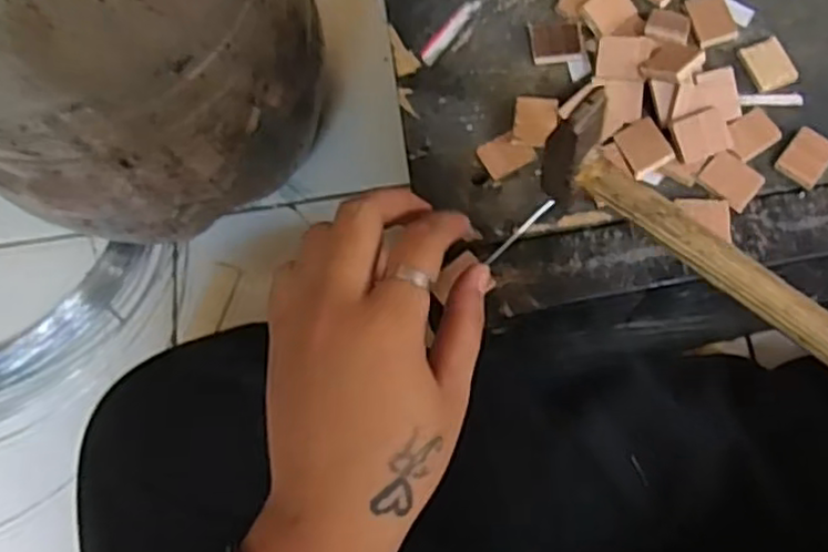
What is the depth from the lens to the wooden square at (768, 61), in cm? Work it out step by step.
Edge pixels: (756, 42), (782, 89)
True size across the view ≈ 2.6 cm
Apparent size = √((782 − 756)² + (89 − 42)²) = 54 px
Focal length ≈ 750 px
Depth = focal length × true size / apparent size = 750 × 2.6 / 54 = 36.1 cm
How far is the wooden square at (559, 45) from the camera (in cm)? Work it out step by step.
Edge pixels: (528, 42), (583, 42)
True size across the view ≈ 2.7 cm
Apparent size = 583 − 528 = 55 px
Depth = focal length × true size / apparent size = 750 × 2.7 / 55 = 36.8 cm
